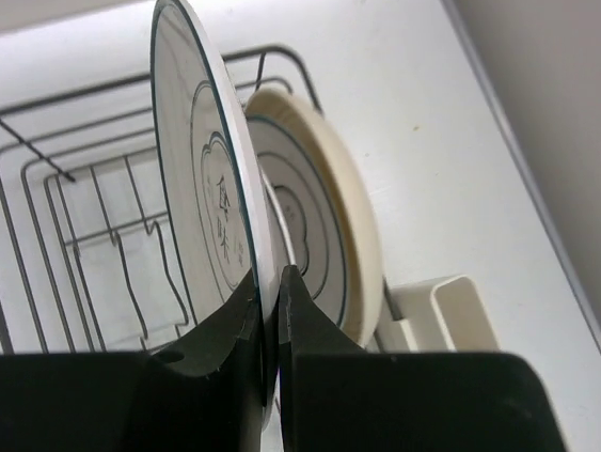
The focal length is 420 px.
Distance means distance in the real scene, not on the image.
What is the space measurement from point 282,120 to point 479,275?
298 mm

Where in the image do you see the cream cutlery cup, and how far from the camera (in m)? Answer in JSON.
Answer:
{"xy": [459, 307], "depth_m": 0.307}

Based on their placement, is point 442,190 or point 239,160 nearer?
point 239,160

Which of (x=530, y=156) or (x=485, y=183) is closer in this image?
(x=485, y=183)

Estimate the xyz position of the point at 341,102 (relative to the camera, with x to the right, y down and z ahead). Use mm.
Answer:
(43, -131, 447)

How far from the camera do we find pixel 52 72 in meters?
0.393

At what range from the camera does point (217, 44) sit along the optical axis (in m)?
0.429

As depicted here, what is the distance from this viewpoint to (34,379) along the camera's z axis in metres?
0.032

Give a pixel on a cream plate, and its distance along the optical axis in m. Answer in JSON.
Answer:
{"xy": [365, 250], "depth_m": 0.222}

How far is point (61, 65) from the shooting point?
0.396 meters

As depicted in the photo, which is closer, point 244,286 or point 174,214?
point 244,286

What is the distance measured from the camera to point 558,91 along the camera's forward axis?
450mm

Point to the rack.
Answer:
[11, 197]

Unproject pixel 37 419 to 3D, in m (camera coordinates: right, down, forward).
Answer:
(-0.019, 0.014, 0.030)

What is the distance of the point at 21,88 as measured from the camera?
386 mm

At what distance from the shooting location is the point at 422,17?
18.99 inches

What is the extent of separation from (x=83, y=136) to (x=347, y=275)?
0.296 meters

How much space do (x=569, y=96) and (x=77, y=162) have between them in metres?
0.498

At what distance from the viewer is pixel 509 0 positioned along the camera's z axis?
0.465 meters

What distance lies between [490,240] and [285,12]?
331 mm
